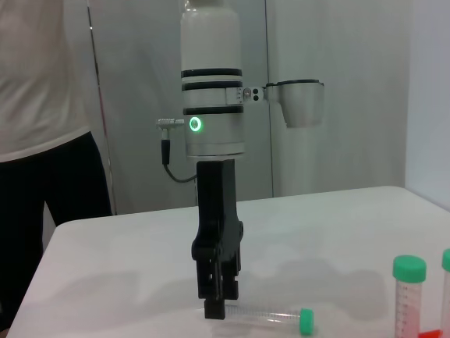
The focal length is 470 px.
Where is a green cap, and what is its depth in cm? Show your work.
Location: (409, 268)
Edges: (409, 255), (409, 282)
Size in pixels = 282 - 255 = 27 px
Real size: about 1.9 cm
Distance from the camera = focal length * real size / size in pixels = 470 * 1.9 / 27 = 33.1 cm
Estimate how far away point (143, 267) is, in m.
0.602
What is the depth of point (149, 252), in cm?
64.3
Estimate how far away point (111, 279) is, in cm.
57.1
